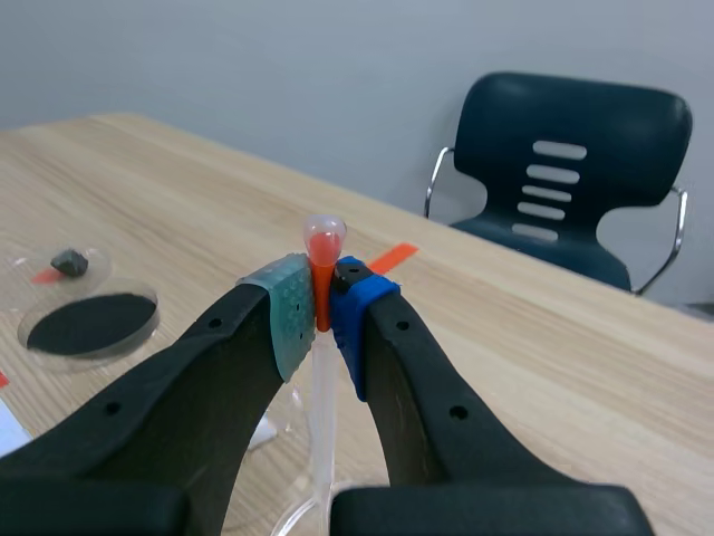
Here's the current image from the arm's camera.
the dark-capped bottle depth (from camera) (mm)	Not in view.
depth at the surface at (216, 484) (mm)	82
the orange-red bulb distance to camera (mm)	118
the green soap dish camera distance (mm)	Not in the image.
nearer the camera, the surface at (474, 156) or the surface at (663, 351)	surface at (663, 351)
